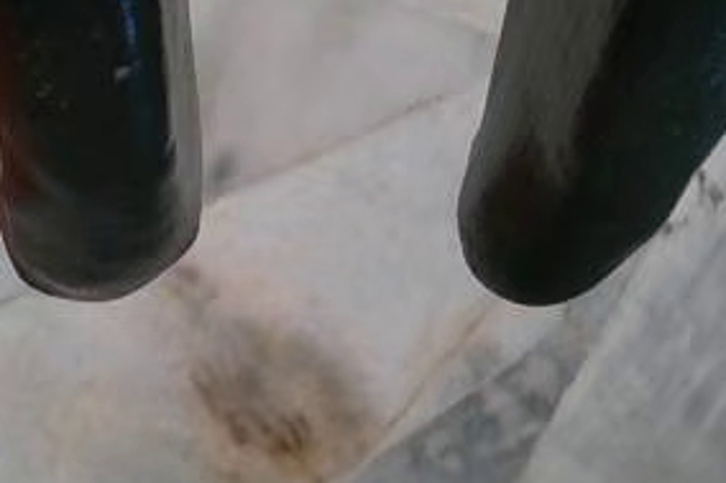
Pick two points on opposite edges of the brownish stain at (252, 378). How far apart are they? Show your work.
Physical span: about 9.3 cm
Endpoints: (203, 411), (312, 340)
Span in pixels = sqrt((312 - 203)^2 + (411 - 340)^2) = 130 px
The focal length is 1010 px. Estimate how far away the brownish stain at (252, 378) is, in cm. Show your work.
Distance = focal length * physical span / span in pixels = 1010 * 9.3 / 130 = 72.3 cm
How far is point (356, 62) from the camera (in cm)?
65.0
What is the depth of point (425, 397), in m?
0.78
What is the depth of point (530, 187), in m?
0.09
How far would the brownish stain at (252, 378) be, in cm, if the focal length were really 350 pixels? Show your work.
Distance = focal length * physical span / span in pixels = 350 * 9.3 / 130 = 25.0 cm
